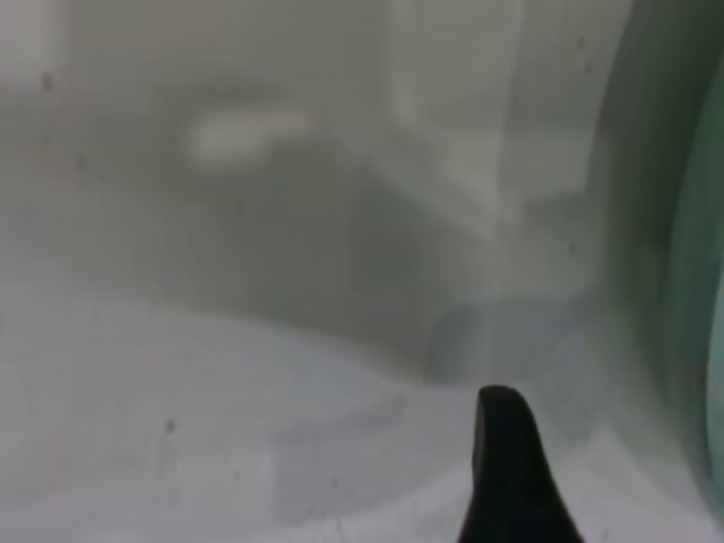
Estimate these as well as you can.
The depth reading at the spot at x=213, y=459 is 13.0 cm.
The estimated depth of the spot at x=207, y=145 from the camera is 10.7 cm.
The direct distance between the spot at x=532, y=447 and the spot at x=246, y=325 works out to 5.2 cm.
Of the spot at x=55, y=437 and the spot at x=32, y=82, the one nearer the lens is the spot at x=32, y=82.
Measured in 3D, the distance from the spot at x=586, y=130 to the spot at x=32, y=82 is 9.2 cm.
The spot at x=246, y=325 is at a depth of 12.1 cm.
